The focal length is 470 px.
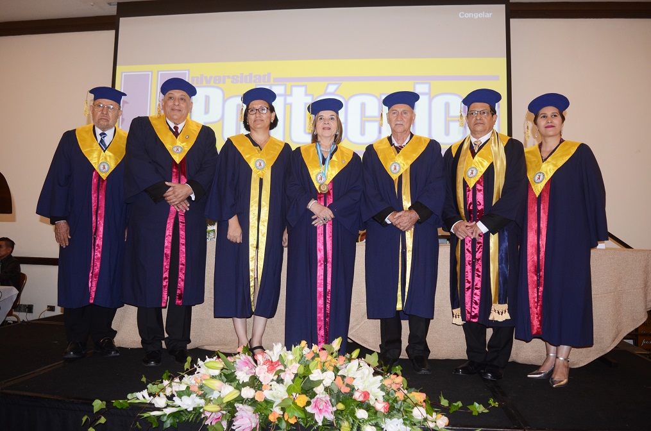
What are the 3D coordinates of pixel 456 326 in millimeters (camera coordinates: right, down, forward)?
(958, 806, 3461)

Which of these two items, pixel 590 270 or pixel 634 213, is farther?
pixel 634 213

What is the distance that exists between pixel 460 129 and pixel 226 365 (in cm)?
460

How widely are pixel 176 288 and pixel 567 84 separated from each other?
5.16m

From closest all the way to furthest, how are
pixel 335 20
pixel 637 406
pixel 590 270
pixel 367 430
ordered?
1. pixel 367 430
2. pixel 637 406
3. pixel 590 270
4. pixel 335 20

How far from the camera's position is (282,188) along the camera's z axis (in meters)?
3.23

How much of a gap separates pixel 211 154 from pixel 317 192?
2.80 ft

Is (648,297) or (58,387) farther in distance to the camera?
(648,297)

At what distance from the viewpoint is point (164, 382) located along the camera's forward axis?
1414 mm

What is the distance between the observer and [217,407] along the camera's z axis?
1204 millimetres

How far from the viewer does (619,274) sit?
331cm

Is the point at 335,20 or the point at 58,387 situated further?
the point at 335,20

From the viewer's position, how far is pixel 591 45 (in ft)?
19.0

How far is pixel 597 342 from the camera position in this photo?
3.30 m

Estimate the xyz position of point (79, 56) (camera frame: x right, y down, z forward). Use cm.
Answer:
(-343, -221, 661)

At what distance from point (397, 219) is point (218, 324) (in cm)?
159

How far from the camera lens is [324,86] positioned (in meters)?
5.52

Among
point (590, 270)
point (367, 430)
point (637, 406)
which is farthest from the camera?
point (590, 270)

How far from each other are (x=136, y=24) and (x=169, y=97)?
3261 mm

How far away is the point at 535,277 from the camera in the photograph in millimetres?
3043

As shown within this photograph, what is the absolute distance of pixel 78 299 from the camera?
323 cm

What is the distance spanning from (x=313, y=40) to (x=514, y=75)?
2.48m

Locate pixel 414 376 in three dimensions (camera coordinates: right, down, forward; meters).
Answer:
(0.55, 1.00, 2.95)
